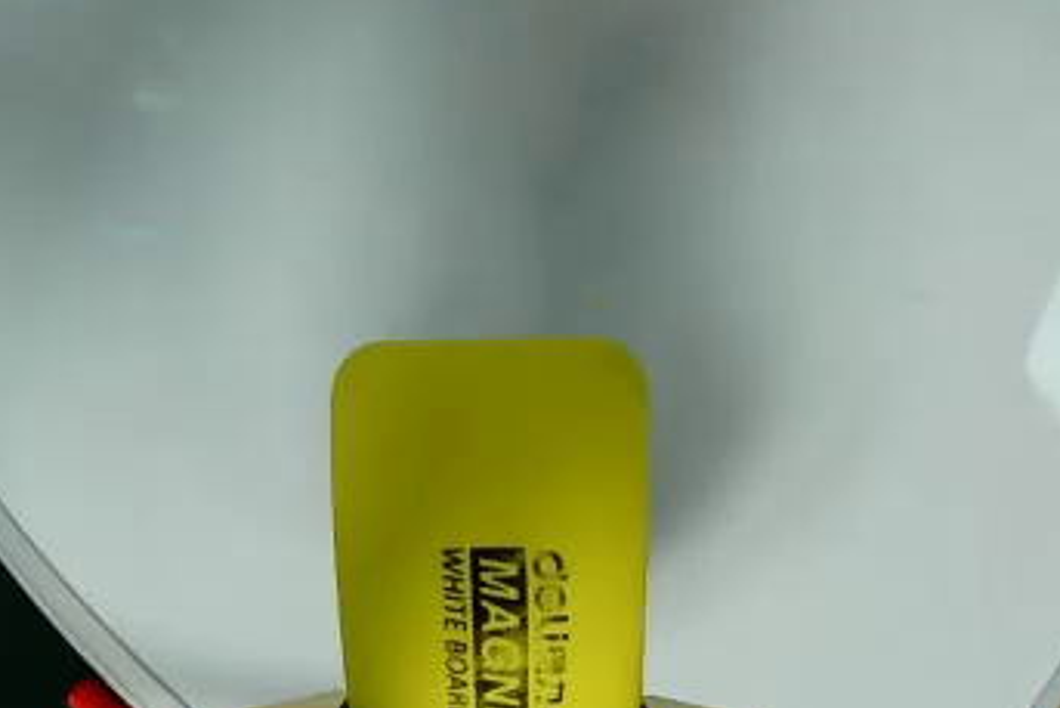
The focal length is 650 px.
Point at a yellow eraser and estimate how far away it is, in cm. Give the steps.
Pixel: (489, 456)
Endpoints: (344, 638), (641, 638)
Size in the image = 641 - 344 = 297 px
Physical size: about 4.3 cm
Distance = focal length * physical size / size in the image = 650 * 4.3 / 297 = 9.4 cm
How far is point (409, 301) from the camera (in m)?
0.171
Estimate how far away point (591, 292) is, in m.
0.169
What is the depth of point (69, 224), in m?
0.176
